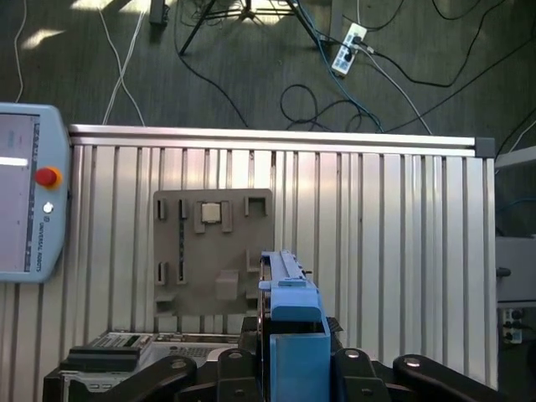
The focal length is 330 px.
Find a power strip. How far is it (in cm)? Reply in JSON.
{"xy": [349, 42], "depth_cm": 147.3}
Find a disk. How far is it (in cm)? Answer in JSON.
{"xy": [288, 314], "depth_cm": 12.6}
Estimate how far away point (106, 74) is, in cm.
143.9
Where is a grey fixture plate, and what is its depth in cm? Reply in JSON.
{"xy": [214, 250], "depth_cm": 57.7}
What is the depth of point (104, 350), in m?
0.439
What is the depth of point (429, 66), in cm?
151.3
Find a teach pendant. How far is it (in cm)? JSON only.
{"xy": [24, 201], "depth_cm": 54.4}
